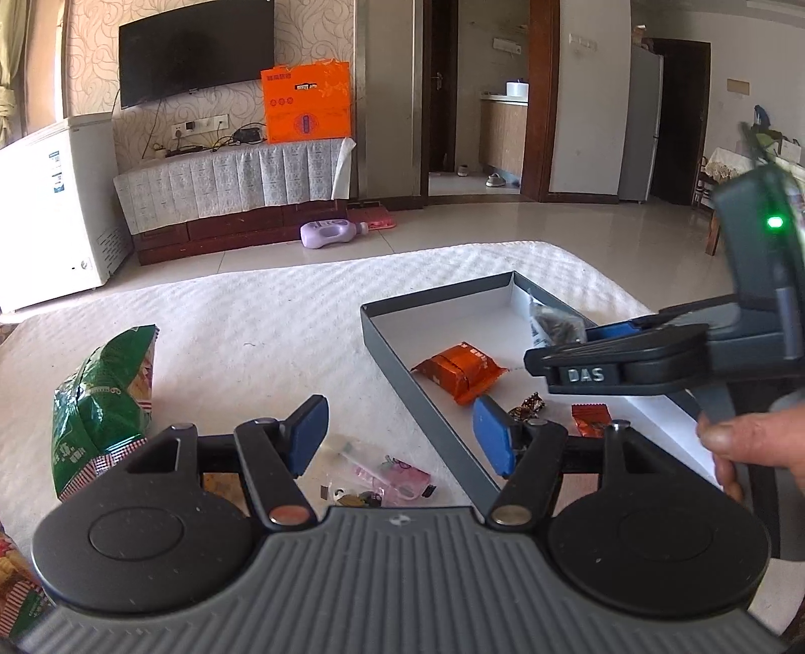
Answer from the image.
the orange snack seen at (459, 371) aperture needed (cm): 4.9
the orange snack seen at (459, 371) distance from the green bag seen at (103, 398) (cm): 25.6
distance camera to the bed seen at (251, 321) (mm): 381
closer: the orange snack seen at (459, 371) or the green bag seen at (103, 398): green bag
